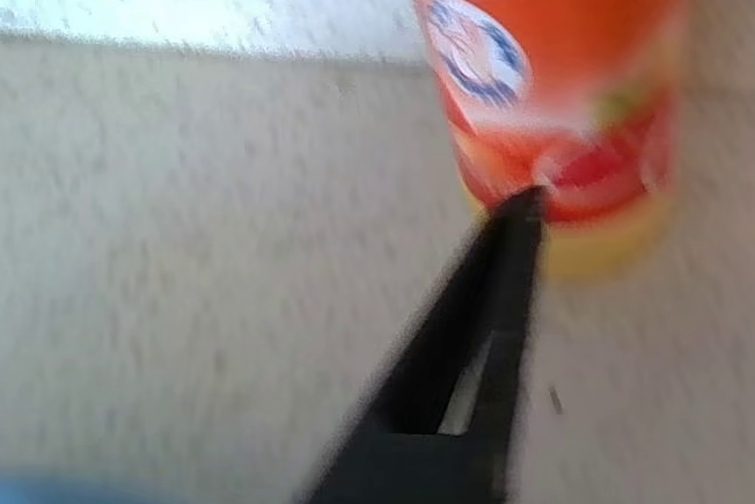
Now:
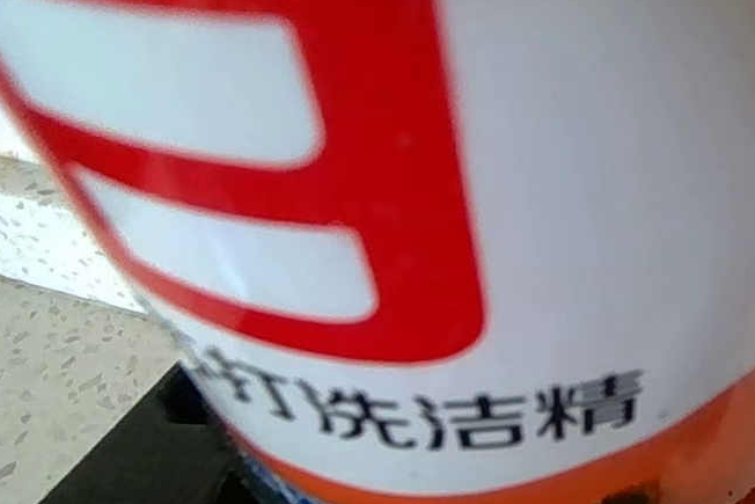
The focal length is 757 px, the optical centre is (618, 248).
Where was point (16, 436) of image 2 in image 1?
[100, 136]
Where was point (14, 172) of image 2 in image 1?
out of view
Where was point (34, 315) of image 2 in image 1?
[83, 57]
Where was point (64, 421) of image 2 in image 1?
[136, 121]
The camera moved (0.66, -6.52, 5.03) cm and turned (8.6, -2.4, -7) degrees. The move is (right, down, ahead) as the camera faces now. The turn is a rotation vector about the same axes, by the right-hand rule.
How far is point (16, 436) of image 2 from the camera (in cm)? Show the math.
In image 1: (100, 136)
Lens distortion: too large to triangulate
Depth ≈ 18.9 cm
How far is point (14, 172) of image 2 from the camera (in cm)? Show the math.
In image 1: out of view, so can't triangulate
Depth ≈ 19.5 cm
